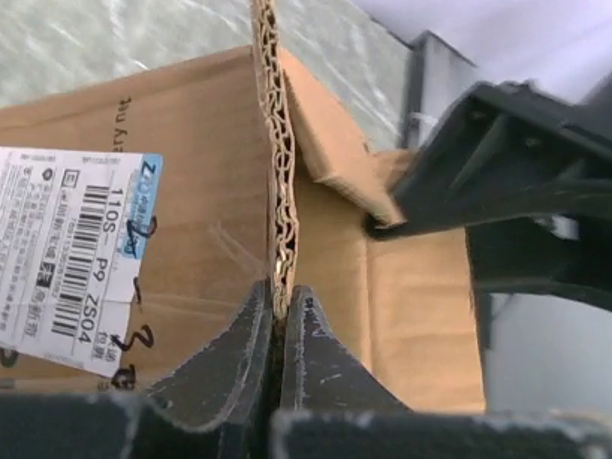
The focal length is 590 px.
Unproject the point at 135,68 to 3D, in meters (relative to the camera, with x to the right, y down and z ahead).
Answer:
(-0.140, -0.133, 0.482)

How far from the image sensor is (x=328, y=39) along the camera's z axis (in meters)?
0.65

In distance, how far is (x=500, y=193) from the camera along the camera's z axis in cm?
24.4

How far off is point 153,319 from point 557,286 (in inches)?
7.78

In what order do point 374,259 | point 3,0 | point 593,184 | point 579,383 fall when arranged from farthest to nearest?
point 579,383 > point 3,0 > point 374,259 > point 593,184

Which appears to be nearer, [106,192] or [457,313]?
[106,192]

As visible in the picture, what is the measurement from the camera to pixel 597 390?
71.9cm

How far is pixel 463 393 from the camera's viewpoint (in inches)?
9.71

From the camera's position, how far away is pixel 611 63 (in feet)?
2.54

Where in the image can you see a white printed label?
[30,257]

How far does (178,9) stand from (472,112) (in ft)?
1.18

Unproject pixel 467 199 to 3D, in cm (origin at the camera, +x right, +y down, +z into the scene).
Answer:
(6.9, -1.3, 25.0)

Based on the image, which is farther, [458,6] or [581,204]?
[458,6]

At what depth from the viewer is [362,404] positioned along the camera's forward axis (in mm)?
77

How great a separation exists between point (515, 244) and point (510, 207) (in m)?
0.06

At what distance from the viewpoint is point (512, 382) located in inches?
24.50

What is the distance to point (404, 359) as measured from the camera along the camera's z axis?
253mm

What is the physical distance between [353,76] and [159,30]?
0.23 metres

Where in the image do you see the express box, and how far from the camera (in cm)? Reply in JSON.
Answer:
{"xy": [195, 165], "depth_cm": 19.4}
